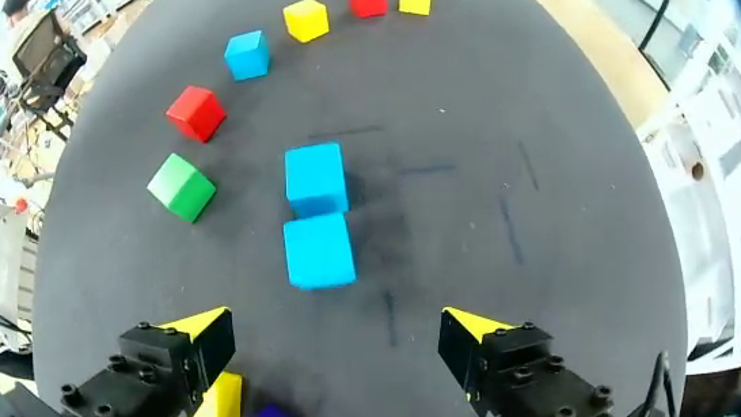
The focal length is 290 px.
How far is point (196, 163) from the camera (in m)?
0.194
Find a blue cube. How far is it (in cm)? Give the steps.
Position in the image: (318, 247)
Edges: (287, 257), (351, 247)
Span in the image = sqrt((351 - 287)^2 + (257 - 247)^2) = 65 px
Physical span: about 3.0 cm
Depth = focal length * physical span / span in the image = 290 * 3.0 / 65 = 13.4 cm
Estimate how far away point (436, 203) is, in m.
0.167
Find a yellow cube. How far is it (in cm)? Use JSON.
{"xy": [306, 18], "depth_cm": 21.3}
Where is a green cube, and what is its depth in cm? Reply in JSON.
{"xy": [179, 186], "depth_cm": 15.2}
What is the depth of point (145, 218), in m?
0.181
